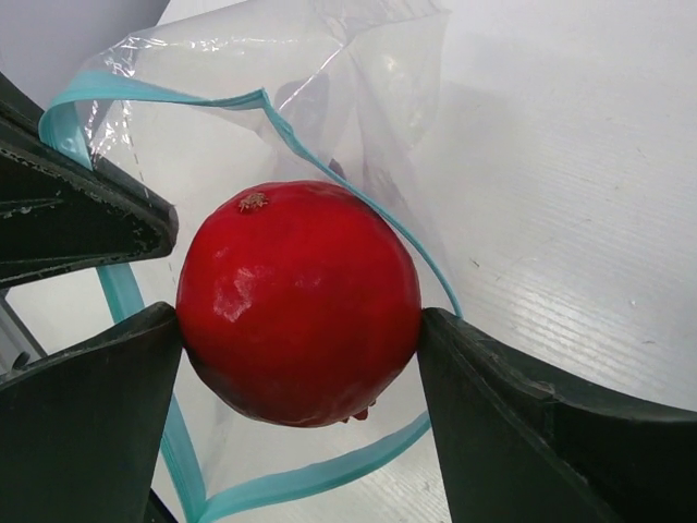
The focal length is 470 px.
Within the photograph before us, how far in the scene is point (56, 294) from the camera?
52.9 cm

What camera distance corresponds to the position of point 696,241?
0.288 m

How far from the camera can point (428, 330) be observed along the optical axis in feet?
0.450

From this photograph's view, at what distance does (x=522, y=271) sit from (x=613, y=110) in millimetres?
123

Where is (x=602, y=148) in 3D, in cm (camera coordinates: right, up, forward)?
(16.6, 7.4, 32.2)

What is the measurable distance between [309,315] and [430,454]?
240 millimetres

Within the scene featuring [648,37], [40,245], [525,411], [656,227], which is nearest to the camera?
[525,411]

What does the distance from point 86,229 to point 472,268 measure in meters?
0.257

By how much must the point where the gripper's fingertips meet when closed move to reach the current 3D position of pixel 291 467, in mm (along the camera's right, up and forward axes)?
(-27, -138, 204)

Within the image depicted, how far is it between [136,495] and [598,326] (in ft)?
0.905

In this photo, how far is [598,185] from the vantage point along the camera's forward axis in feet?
1.040

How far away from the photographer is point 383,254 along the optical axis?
0.127m

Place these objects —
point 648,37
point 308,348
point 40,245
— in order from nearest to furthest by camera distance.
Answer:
point 308,348
point 40,245
point 648,37

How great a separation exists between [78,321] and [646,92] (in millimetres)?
553

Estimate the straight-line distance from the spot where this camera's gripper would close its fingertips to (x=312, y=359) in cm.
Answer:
3.3

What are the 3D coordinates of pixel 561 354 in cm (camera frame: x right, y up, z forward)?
(13.0, -5.7, 30.0)

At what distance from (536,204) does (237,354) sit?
0.270 metres

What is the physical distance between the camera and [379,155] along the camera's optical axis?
1.284 ft

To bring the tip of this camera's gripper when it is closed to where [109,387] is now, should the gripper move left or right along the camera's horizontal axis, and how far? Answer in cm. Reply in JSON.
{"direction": "left", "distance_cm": 3.2}

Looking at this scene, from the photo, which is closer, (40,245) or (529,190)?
(40,245)

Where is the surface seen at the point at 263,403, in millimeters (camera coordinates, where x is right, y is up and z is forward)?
(-23, -37, 122)

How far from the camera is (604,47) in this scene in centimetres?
33.8

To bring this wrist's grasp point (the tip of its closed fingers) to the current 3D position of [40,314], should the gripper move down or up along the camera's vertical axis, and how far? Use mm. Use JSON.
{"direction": "down", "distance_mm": 46}

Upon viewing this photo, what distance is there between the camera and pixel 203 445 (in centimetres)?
38.6

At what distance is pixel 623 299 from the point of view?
0.968 ft

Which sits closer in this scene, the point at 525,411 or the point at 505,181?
the point at 525,411

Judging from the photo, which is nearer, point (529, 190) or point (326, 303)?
point (326, 303)
